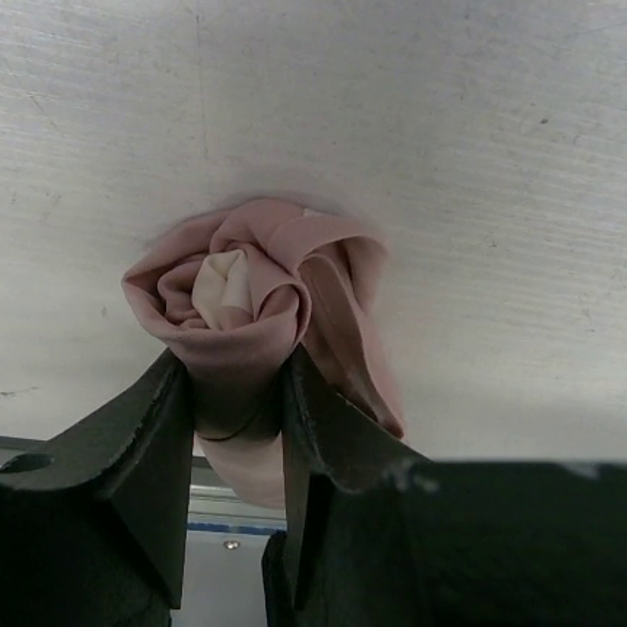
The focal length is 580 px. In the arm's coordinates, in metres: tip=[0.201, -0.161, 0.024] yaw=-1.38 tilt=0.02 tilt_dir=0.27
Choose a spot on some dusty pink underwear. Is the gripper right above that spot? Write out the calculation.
Dusty pink underwear: at (252, 285)
Going straight down, the gripper lands at: (243, 349)
Gap right in the picture ≈ 0.002 m
Gap up in the picture ≈ 0.028 m
Picture right, in the arm's axes = (cos(yaw), sin(yaw)) = (cos(-1.38), sin(-1.38)) = (0.190, -0.982)
Picture up, in the arm's axes = (-sin(yaw), cos(yaw)) = (0.982, 0.190)
Move = gap right × picture right + gap up × picture up = 0.002 × (0.190, -0.982) + 0.028 × (0.982, 0.190) = (0.028, 0.003) m
Target = tip + move = (0.201, -0.161) + (0.028, 0.003) = (0.229, -0.158) m
Distance to move = √(0.028² + 0.003²) = 0.028 m
Lined up (within 0.02 m)? 0.028 ≥ 0.02, so no
